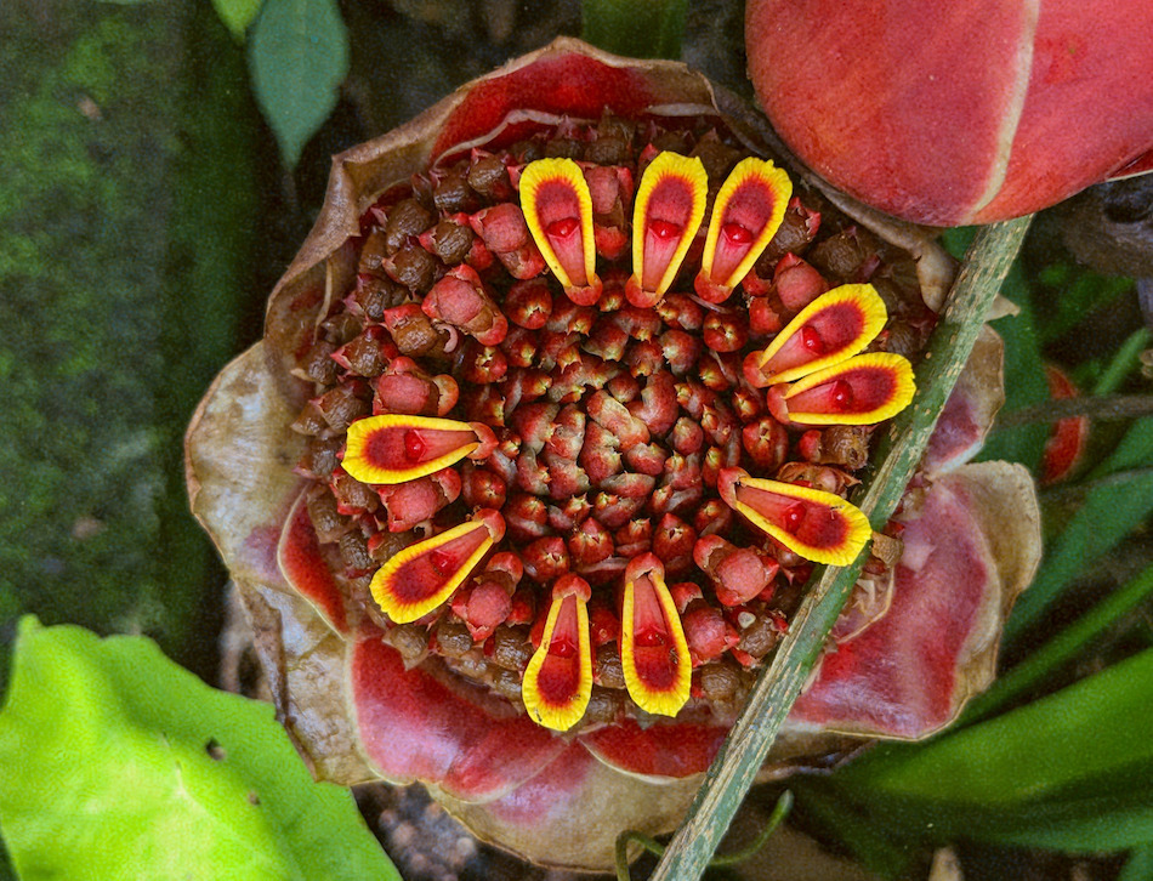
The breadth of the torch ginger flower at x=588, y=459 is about 0.110 meters.
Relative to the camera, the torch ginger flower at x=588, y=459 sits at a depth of 0.205 meters.
